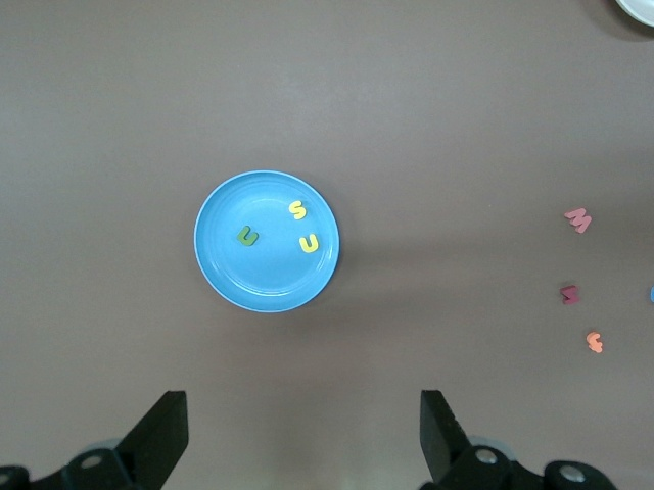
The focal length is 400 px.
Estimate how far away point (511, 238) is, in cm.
55.7
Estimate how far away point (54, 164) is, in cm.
54.4
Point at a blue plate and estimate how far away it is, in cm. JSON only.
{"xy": [267, 245], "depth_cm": 55.7}
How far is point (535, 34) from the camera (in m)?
0.501
